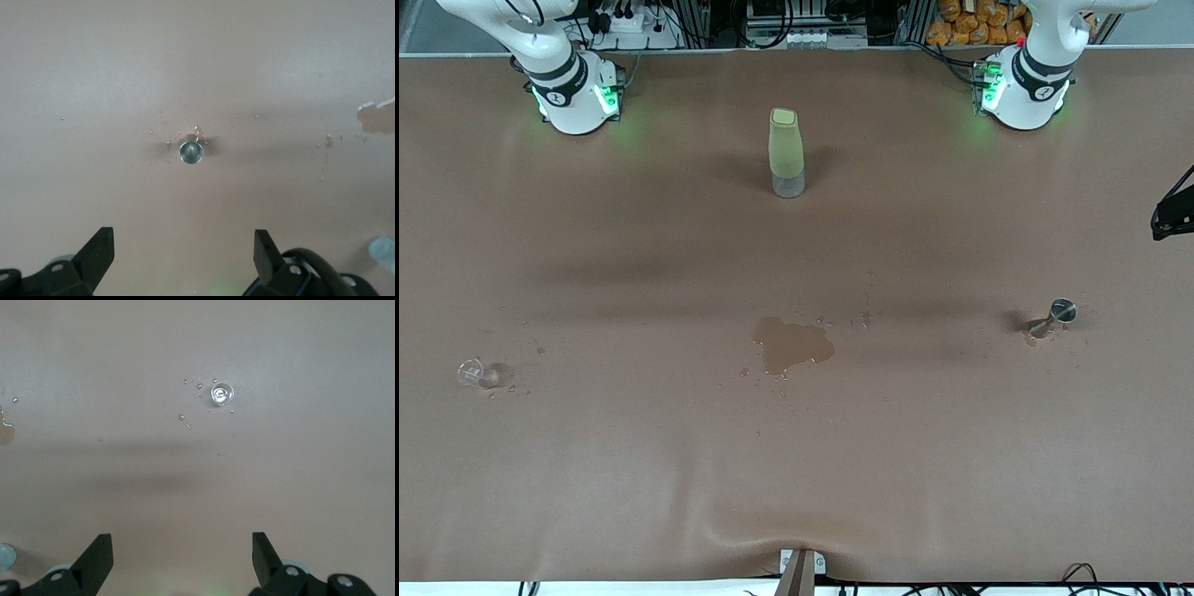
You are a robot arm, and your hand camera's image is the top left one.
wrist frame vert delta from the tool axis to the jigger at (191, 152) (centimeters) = up: 3.0
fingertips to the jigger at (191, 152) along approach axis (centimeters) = 32.1
